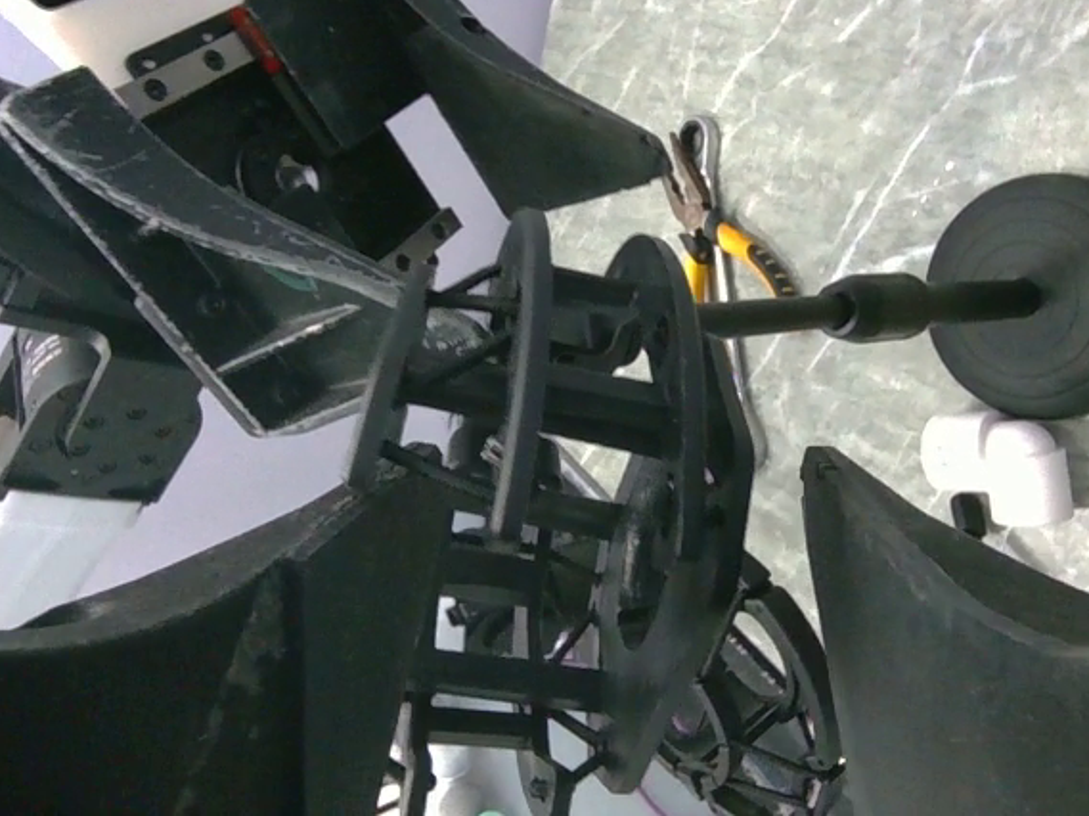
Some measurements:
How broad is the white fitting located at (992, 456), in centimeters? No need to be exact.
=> Close to 6 cm.
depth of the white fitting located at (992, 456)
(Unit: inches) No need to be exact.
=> Roughly 14 in.
